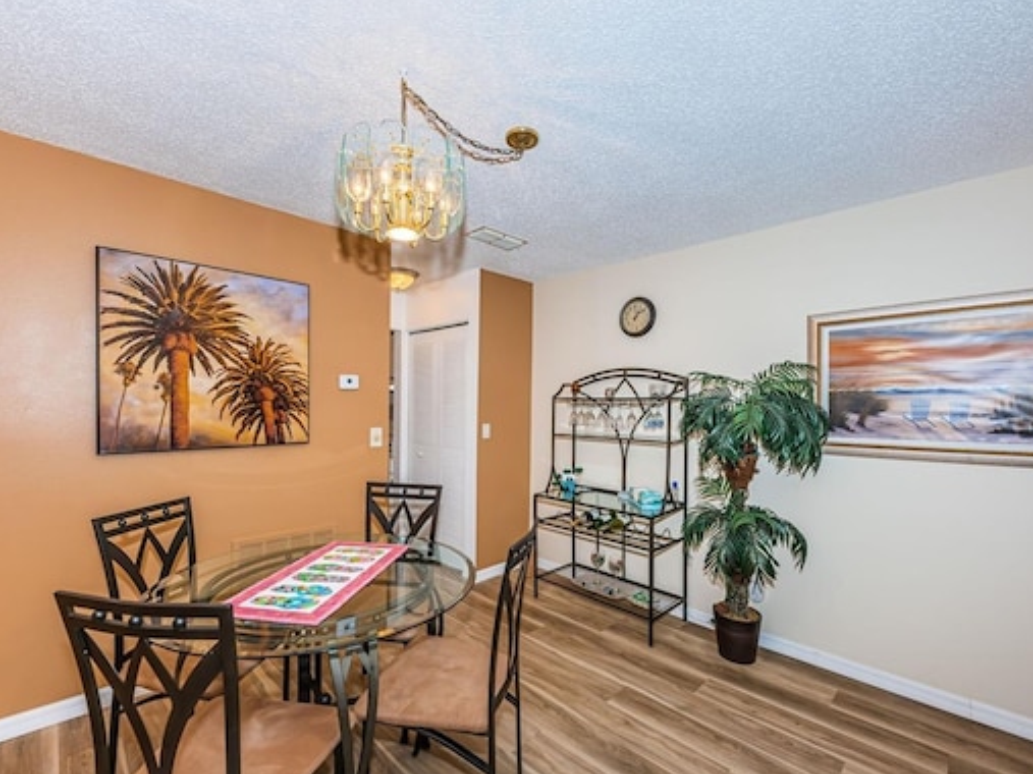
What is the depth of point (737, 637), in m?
2.725
